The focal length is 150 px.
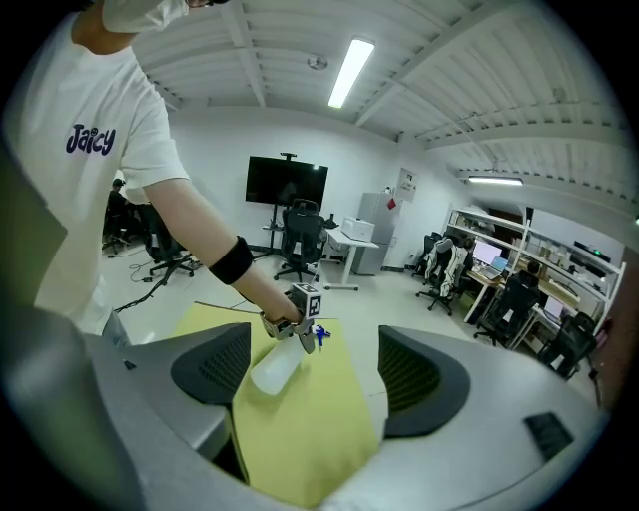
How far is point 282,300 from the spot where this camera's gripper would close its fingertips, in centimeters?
23.9

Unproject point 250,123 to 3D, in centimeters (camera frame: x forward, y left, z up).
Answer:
(206.0, 111.7, 227.7)

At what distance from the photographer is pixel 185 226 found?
20.2cm

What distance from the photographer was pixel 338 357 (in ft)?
1.412

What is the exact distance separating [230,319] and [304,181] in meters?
2.178

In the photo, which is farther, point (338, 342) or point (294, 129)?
point (294, 129)

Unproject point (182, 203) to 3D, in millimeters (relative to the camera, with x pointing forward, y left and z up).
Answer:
(193, 212, 81)

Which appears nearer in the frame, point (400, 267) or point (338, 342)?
point (338, 342)

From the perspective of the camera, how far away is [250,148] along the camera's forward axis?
2.226m

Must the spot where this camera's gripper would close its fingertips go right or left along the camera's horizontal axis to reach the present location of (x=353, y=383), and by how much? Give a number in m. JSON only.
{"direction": "right", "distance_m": 0.122}

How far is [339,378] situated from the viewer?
36.1 cm

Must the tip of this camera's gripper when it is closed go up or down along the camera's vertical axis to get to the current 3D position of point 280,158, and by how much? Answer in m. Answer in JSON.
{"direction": "up", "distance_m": 1.701}

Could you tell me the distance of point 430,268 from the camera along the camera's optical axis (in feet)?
7.139

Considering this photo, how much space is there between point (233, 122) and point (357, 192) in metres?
2.643

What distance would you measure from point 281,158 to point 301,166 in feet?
1.887

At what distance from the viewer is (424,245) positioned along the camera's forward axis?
280.0 centimetres

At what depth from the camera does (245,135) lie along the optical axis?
2.130m

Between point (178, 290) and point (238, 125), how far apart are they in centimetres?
279.6

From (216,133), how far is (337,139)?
87.18 inches

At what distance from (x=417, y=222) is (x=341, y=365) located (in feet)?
11.283

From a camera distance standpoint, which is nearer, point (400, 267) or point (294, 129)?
point (294, 129)

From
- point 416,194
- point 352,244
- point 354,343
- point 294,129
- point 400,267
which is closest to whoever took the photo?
point 354,343

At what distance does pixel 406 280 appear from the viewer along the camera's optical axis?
110.18 inches

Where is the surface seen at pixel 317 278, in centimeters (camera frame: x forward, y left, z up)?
(232.6, -4.7, -40.5)

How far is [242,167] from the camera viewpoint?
91.72 inches

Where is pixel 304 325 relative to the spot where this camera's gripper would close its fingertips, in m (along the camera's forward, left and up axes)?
(0.238, 0.017, -0.123)

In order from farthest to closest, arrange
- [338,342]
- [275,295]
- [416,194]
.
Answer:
[416,194], [338,342], [275,295]
